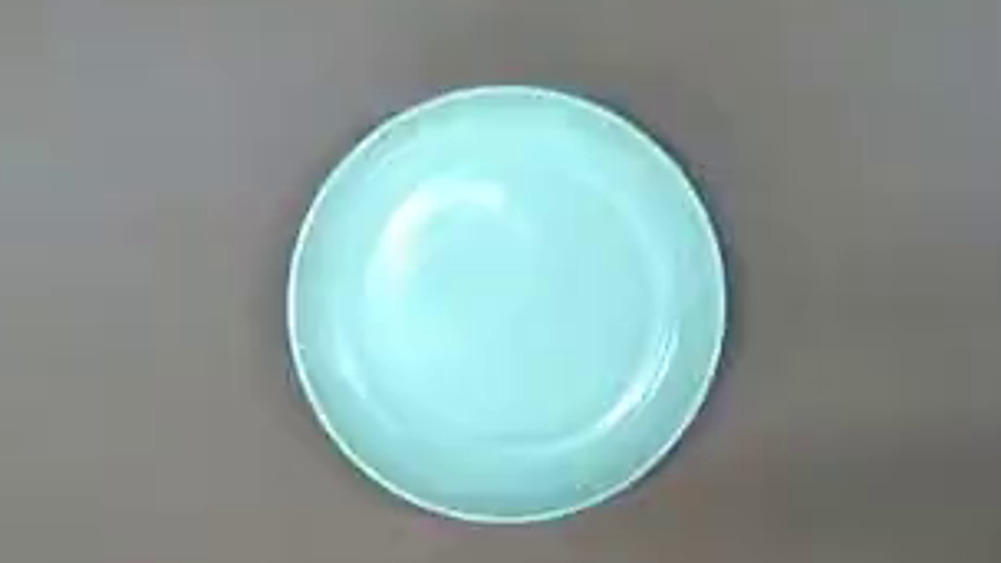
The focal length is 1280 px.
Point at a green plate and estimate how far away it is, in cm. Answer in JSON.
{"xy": [508, 271], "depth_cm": 59.4}
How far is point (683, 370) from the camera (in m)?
0.589
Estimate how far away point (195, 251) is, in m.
0.610
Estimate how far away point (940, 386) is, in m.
0.600
